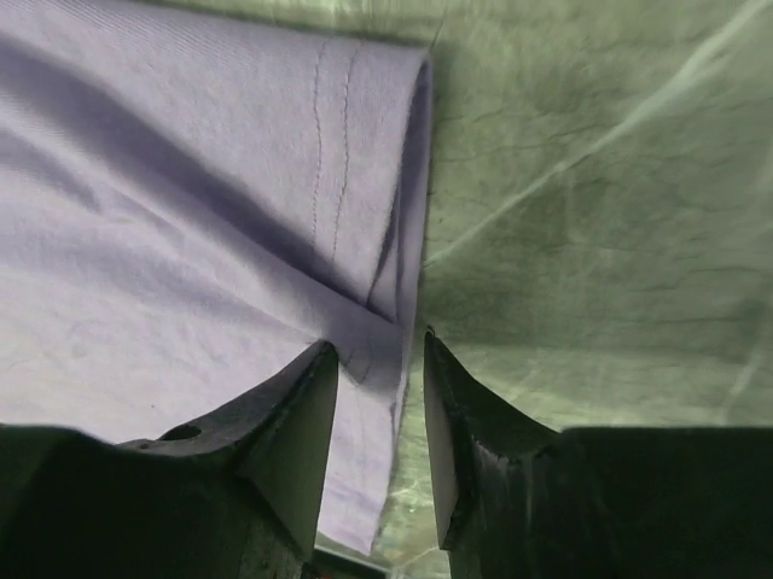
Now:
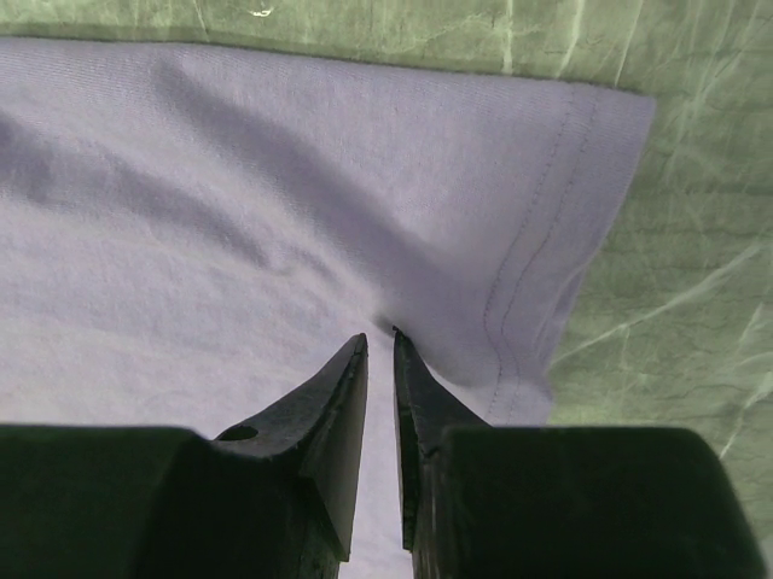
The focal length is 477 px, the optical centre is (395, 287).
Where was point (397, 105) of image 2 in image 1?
out of view
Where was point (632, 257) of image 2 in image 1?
[551, 34]
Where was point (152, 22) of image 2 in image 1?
out of view
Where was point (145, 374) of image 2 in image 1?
[53, 254]
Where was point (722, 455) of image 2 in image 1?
[744, 379]
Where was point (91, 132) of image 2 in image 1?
out of view
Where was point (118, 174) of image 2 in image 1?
out of view
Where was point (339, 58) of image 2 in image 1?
out of view
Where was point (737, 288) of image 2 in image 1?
[745, 82]
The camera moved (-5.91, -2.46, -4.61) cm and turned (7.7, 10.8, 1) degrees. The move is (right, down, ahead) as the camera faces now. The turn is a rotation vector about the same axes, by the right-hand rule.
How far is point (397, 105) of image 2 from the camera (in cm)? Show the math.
Match in image 1: out of view, so can't triangulate
Estimated depth ≈ 12.1 cm
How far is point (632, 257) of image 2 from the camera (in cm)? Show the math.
Match in image 1: (551, 34)
Lens distortion: small
Without the rotation = (551, 34) rotated by (-7.7, -10.8, -1) degrees = (447, 118)
Disparity in x = 447 - 632 = -185 px
Pixels from centre = 447 - 395 = 52 px
Depth = (focal length × move right - pixels from centre × move ahead) / disparity = (477 × (-5.91) - 52 × (-4.61)) / (-185) = (-2819.07 - (-239.72)) / (-185) = -2579.35 / (-185) = 13.9 cm
